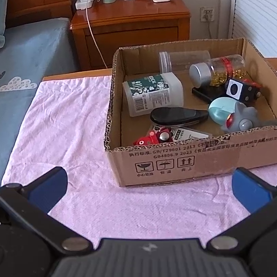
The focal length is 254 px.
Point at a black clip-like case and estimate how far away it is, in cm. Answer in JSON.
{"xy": [180, 115], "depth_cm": 35.5}
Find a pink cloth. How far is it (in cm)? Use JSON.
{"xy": [71, 119], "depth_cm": 42.1}
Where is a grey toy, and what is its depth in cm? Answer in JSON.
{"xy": [240, 117], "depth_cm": 30.5}
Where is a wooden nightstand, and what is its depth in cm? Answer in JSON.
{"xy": [132, 24], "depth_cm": 94.0}
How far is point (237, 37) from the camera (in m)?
1.293
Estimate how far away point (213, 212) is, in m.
0.280
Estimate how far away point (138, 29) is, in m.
0.961
